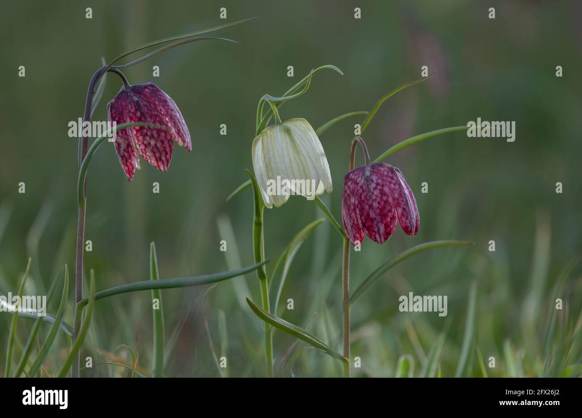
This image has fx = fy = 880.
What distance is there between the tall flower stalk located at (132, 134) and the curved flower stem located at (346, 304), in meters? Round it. 0.13 m
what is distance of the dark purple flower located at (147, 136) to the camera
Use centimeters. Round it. 42 cm
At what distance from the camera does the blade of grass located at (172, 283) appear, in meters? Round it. 0.37 m
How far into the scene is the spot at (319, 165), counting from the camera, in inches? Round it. 16 in
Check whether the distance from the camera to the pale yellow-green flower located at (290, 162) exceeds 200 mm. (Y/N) Y
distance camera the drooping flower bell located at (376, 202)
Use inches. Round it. 16 in
